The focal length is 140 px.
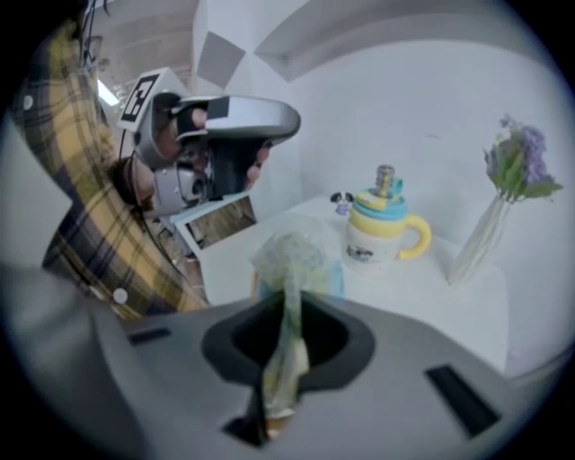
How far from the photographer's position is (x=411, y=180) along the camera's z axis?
319mm

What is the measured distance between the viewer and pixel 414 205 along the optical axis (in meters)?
0.34

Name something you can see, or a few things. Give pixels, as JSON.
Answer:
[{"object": "tissue", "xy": [292, 256]}]

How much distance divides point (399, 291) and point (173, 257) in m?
2.51

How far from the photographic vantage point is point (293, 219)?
0.50m

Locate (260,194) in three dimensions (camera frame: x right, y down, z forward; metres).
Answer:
(-0.176, -0.193, 0.788)

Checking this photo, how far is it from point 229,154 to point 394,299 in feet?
1.16

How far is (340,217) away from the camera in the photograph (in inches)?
17.94

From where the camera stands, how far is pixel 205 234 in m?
1.97

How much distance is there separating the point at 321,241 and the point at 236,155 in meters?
0.31

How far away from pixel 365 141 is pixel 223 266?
23.74 inches

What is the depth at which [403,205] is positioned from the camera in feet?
0.59

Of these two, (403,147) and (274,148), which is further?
(274,148)

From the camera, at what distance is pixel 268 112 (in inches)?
3.51

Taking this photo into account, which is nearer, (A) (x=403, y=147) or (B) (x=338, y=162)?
(A) (x=403, y=147)

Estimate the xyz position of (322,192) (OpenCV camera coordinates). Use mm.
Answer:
(167, -169, 651)

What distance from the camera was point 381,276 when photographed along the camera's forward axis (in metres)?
0.25

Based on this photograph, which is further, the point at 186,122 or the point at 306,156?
the point at 306,156
